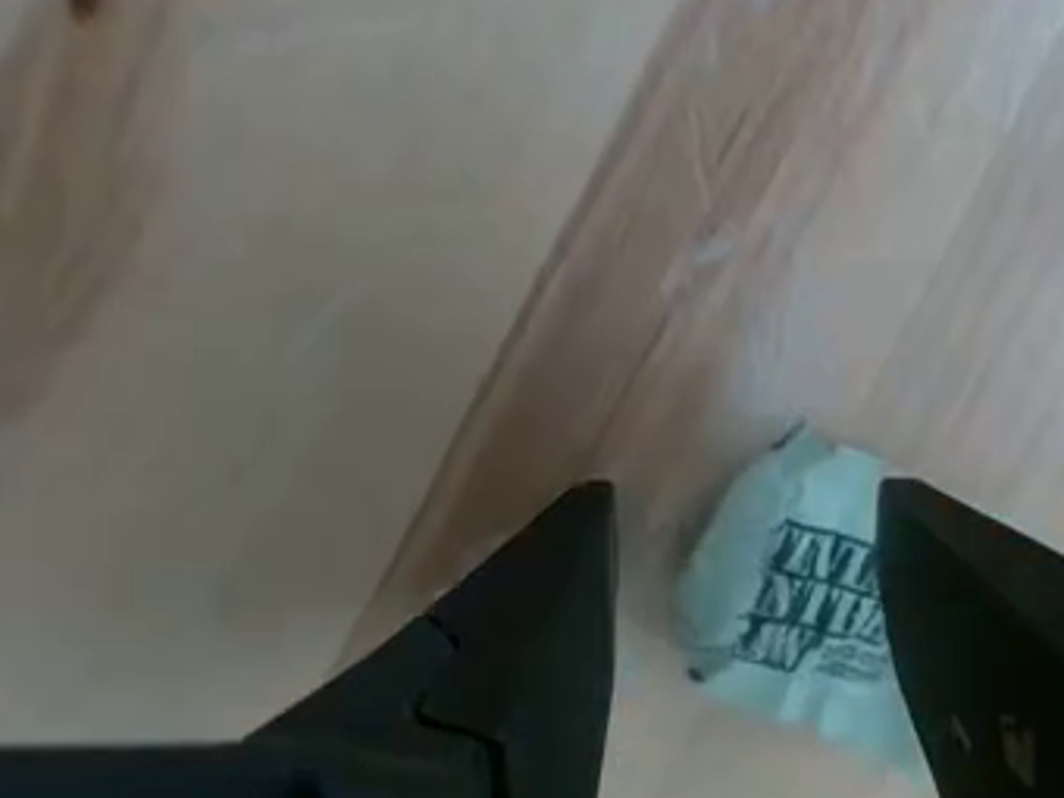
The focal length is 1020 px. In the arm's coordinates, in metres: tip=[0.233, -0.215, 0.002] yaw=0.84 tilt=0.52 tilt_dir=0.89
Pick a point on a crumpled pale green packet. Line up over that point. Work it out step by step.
Crumpled pale green packet: pixel (799, 608)
Spot straight below the gripper: (691, 478)
Offset right in the image: about 0.011 m
Offset up in the image: about -0.017 m
Image right, in the arm's axes = (cos(yaw), sin(yaw)) = (cos(0.84), sin(0.84)) = (0.667, 0.745)
Image up, in the arm's axes = (-sin(yaw), cos(yaw)) = (-0.745, 0.667)
Move = offset right * image right + offset up * image up = 0.011 * (0.667, 0.745) + (-0.017) * (-0.745, 0.667) = (0.020, -0.003) m
New position = tip + move = (0.233, -0.215) + (0.020, -0.003) = (0.253, -0.218) m
Distance to move = sqrt(0.020^2 + (-0.003)^2) = 0.02022 m
Lined up before the move (within 0.02 m)? 0.02022 >= 0.02, so no
